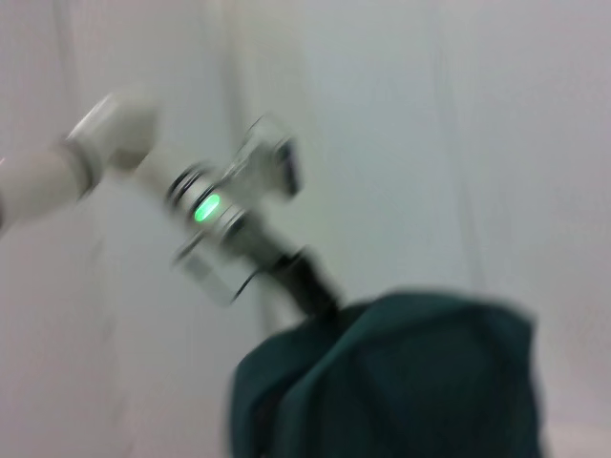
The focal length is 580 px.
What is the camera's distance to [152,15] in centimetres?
149.4

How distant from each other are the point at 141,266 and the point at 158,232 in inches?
3.80

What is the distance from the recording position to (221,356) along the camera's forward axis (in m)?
1.502

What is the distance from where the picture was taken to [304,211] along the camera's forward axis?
3.747 feet

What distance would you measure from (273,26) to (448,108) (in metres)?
0.533

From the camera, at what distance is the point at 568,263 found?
623 mm

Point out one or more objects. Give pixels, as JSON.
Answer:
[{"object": "bag", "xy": [401, 381]}]

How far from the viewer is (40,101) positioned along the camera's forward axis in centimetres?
145.8

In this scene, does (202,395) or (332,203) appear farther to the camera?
(202,395)

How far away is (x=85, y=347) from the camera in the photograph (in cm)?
146.3

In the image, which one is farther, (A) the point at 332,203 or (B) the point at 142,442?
(B) the point at 142,442

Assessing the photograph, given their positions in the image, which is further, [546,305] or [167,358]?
[167,358]

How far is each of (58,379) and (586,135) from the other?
4.355ft

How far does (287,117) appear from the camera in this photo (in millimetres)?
1145

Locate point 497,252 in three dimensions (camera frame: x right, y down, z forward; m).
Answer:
(0.225, 0.025, 0.702)

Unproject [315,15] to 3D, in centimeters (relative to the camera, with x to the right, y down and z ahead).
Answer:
(0.6, -36.5, 98.0)

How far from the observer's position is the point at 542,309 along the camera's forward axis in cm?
66.6

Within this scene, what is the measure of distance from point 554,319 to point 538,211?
0.406 feet
